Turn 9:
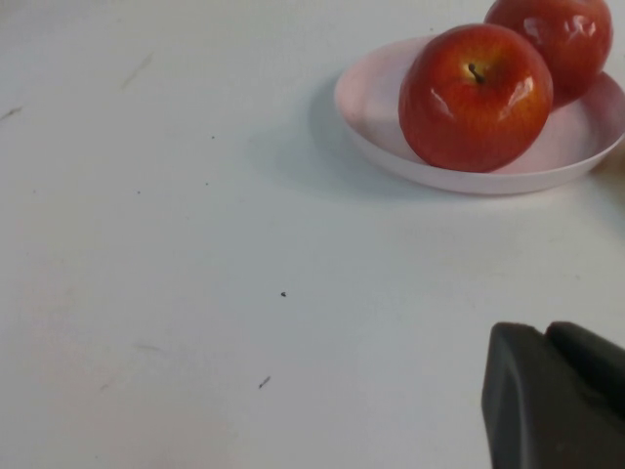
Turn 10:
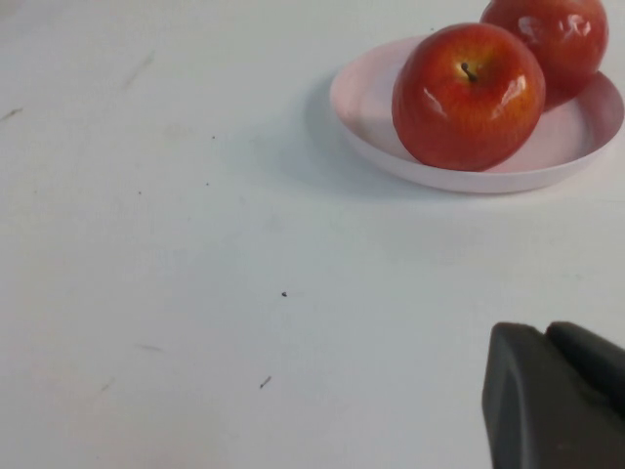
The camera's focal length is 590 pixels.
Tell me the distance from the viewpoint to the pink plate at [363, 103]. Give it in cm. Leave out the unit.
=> 41.8
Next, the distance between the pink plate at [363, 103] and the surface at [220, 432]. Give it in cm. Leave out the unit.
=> 26.0
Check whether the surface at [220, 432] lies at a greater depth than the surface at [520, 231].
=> No.
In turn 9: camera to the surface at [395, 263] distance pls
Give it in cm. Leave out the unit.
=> 30.6
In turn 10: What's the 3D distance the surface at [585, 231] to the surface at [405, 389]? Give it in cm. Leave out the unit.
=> 13.9
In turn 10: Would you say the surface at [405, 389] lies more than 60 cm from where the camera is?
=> No.
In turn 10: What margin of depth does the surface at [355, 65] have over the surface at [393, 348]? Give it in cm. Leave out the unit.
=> 16.6
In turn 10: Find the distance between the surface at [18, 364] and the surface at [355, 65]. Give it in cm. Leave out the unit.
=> 29.6
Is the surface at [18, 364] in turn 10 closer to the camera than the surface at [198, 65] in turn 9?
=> Yes.
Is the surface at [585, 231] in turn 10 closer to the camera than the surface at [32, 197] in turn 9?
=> Yes.
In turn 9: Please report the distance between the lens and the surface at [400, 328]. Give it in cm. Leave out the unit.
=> 27.4
